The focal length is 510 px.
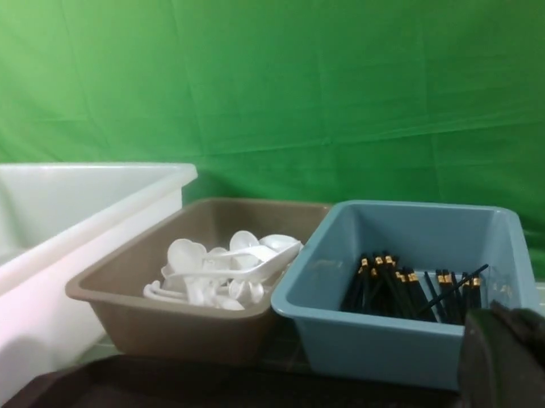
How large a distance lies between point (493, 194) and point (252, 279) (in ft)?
1.10

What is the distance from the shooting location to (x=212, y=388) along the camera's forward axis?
50.3 centimetres

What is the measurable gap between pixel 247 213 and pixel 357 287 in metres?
0.20

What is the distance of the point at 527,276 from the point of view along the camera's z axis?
46.7 cm

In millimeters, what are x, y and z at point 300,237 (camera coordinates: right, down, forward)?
(39, 47, 730)

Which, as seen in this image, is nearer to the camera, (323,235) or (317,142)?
(323,235)

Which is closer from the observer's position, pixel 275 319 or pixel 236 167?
pixel 275 319

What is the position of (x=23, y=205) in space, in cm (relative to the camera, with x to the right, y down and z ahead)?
(-40.7, 0.4, 88.5)

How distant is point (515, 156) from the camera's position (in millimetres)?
629

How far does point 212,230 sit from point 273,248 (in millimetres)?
155

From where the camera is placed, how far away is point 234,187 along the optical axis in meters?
0.80

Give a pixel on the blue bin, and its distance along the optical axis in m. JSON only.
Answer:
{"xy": [370, 339], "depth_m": 0.435}

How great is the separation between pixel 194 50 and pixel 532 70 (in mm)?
450

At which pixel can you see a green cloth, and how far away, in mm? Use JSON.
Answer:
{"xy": [302, 102], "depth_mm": 717}

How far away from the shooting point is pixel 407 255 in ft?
2.23

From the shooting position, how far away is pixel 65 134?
2.865 feet

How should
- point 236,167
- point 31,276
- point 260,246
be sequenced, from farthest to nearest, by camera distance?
point 236,167 > point 260,246 > point 31,276

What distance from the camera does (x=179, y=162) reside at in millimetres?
811

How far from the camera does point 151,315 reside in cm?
48.9
